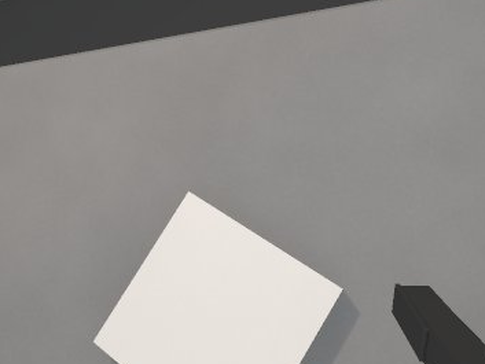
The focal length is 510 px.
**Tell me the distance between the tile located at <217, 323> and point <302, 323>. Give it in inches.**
about 0.8 inches

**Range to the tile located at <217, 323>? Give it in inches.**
about 5.1 inches

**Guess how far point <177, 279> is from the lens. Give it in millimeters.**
about 133 millimeters

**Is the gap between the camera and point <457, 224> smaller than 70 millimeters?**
no

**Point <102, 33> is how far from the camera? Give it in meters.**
about 1.209 meters

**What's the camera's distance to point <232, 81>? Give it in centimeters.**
about 14.9 centimeters

